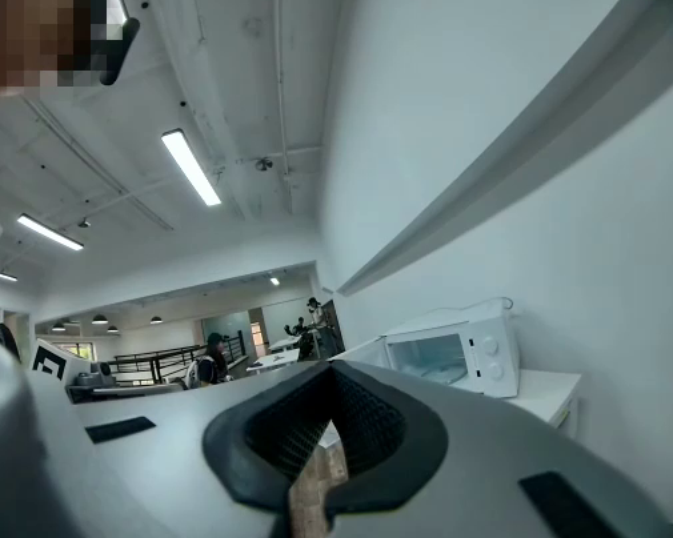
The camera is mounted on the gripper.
Operator: What's the camera depth reading for the point at <495, 115>? Use m.
Robot: 0.40 m from the camera.
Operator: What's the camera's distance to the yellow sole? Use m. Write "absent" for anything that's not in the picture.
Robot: absent
Operator: Need to know if the point at <193, 269> is further from the camera than the point at <159, 195>. Answer yes or no.
Robot: yes
Operator: How far away from the viewer does the microwave sit? Use m. Write "absent" for anything that's not in the picture.
Robot: I'd estimate 0.81 m.
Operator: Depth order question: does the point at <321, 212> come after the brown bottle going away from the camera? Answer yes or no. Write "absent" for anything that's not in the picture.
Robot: absent
